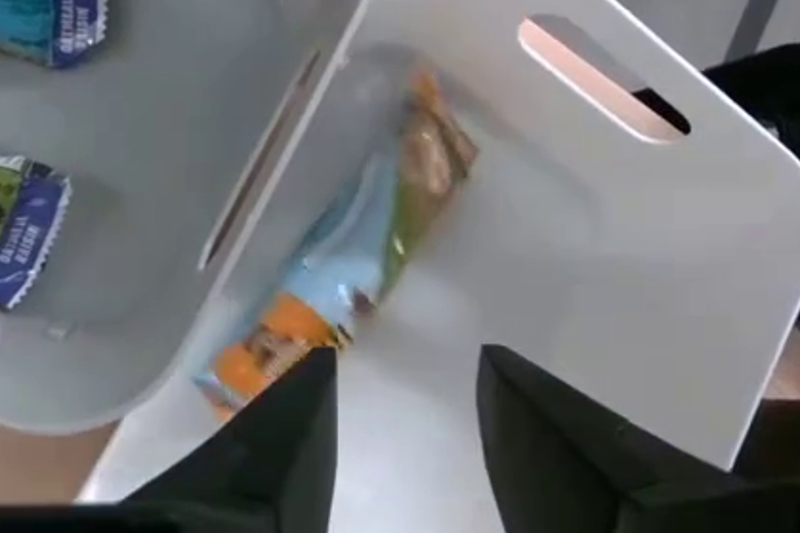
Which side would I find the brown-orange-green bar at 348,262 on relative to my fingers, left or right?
Pretty sure it's left.
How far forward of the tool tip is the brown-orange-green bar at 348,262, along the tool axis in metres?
Roughly 0.074 metres ahead of the tips.
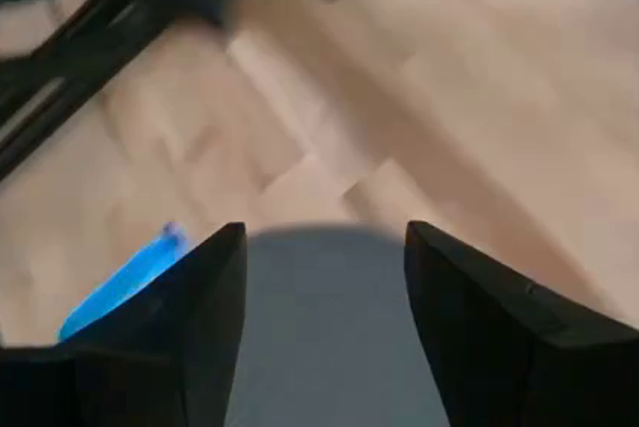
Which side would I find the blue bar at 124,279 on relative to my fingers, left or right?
Pretty sure it's left.
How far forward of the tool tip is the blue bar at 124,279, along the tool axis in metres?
Roughly 0.225 metres ahead of the tips.
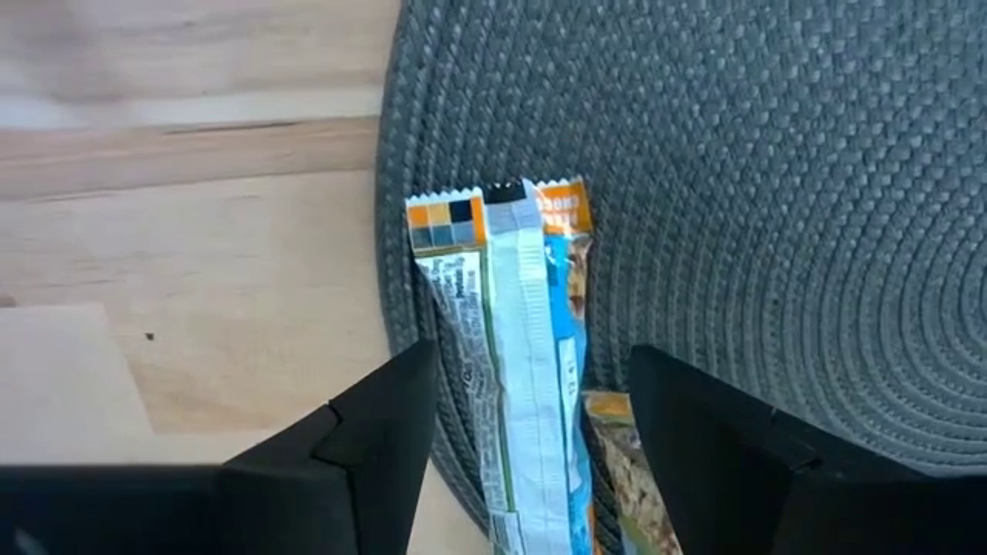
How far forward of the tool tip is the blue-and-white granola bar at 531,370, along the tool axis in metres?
Roughly 0.010 metres ahead of the tips.
